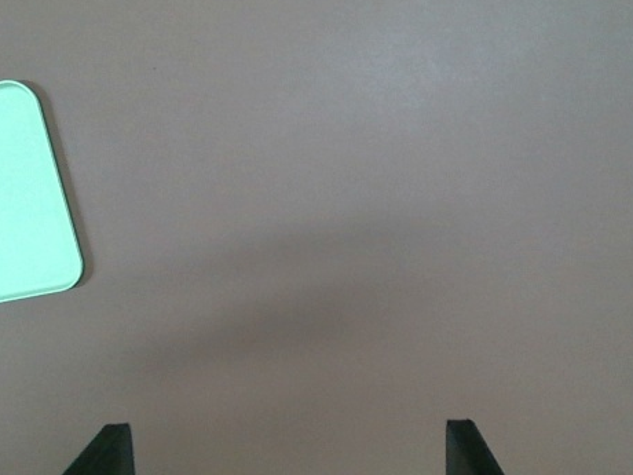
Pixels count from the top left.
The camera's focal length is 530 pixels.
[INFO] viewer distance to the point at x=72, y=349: 28 in
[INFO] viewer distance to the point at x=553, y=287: 25 in
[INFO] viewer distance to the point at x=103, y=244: 27 in
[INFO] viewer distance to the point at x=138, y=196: 26 in
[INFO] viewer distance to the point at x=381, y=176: 25 in
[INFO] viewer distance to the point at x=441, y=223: 25 in
